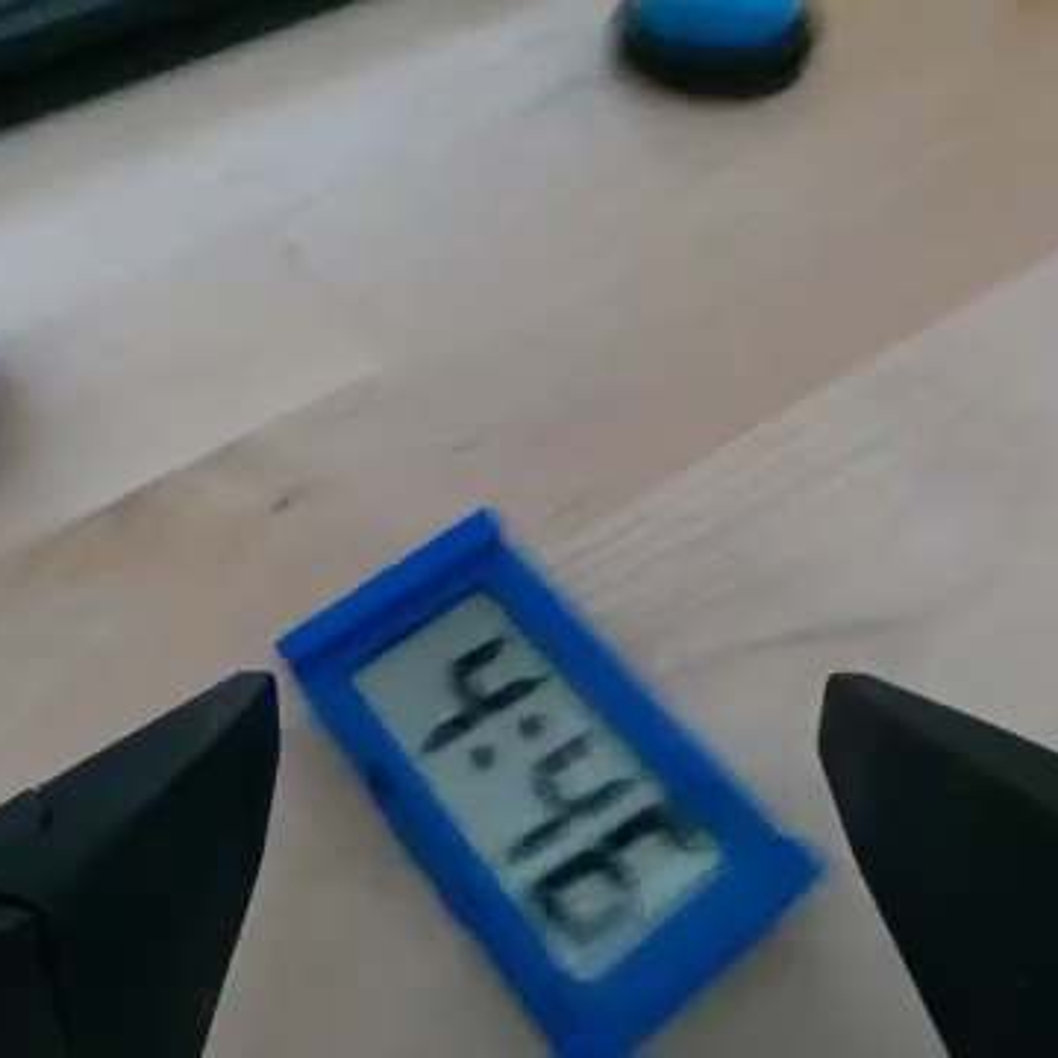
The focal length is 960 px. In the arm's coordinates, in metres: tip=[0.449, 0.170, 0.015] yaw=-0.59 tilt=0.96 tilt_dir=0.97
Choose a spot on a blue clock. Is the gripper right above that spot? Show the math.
Blue clock: at (548, 771)
Going straight down, the gripper lands at: (544, 729)
Offset right in the picture ≈ 0.000 m
Offset up in the picture ≈ -0.005 m
Picture right, in the arm's axes = (cos(yaw), sin(yaw)) = (cos(-0.59), sin(-0.59)) = (0.831, -0.556)
Picture up, in the arm's axes = (-sin(yaw), cos(yaw)) = (0.556, 0.831)
Move = offset right × picture right + offset up × picture up = 0.000 × (0.831, -0.556) + (-0.005) × (0.556, 0.831) = (-0.003, -0.004) m
Goal = tip + move = (0.449, 0.170) + (-0.003, -0.004) = (0.446, 0.166) m
Distance to move = √((-0.003)² + (-0.004)²) = 0.005 m
Lined up (within 0.02 m)? 0.005 < 0.02, so yes
